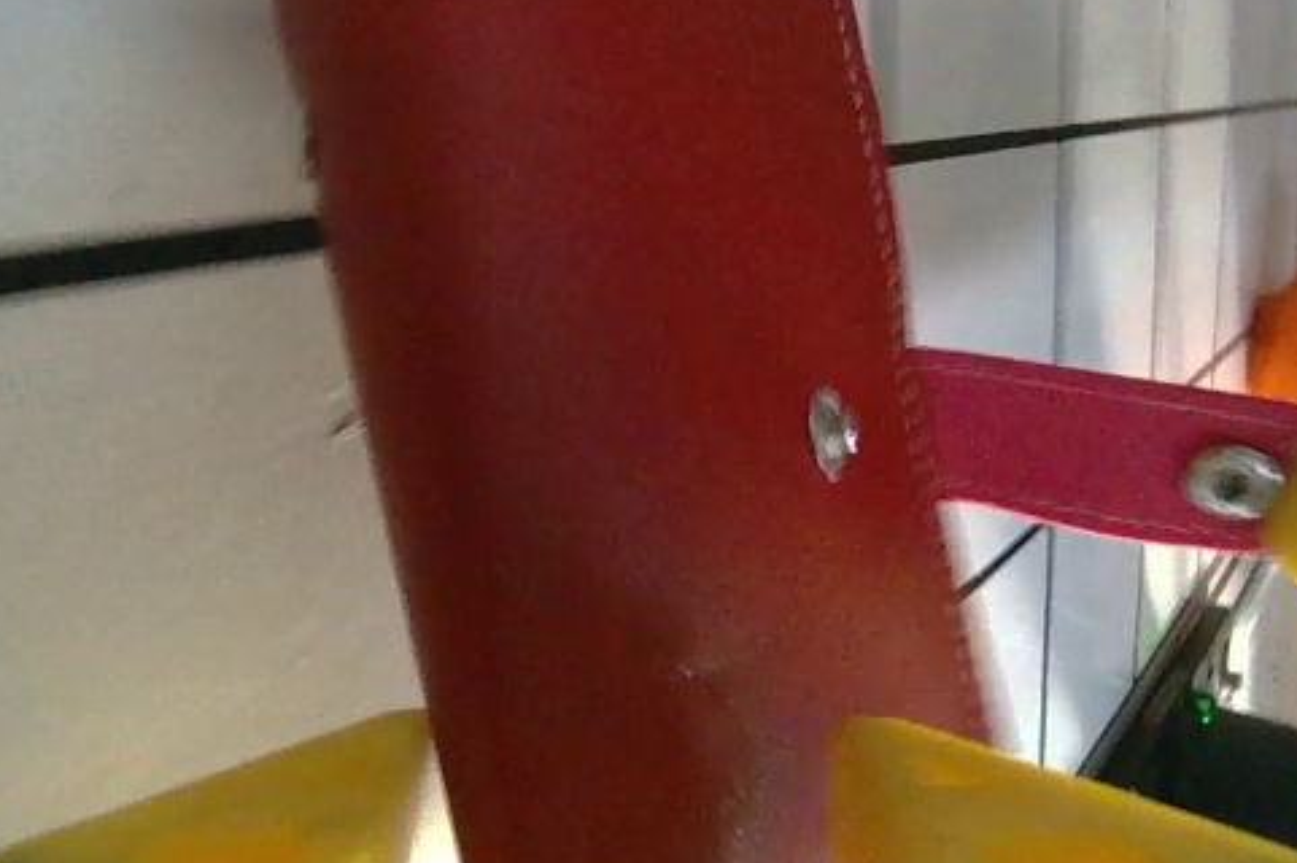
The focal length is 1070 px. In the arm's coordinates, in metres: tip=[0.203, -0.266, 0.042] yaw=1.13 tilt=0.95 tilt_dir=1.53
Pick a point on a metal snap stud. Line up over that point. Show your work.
Metal snap stud: at (831, 424)
Spot straight below the gripper: (636, 766)
Gap right in the image ≈ 0.032 m
Gap up in the image ≈ 0.025 m
Image right, in the arm's axes = (cos(yaw), sin(yaw)) = (cos(1.13), sin(1.13)) = (0.427, 0.904)
Image up, in the arm's axes = (-sin(yaw), cos(yaw)) = (-0.904, 0.427)
Move = gap right × image right + gap up × image up = 0.032 × (0.427, 0.904) + 0.025 × (-0.904, 0.427) = (-0.009, 0.040) m
Goal = tip + move = (0.203, -0.266) + (-0.009, 0.040) = (0.194, -0.226) m
Length of the move = √((-0.009)² + 0.040²) = 0.041 m
Lined up already (within 0.02 m)? 0.041 ≥ 0.02, so no
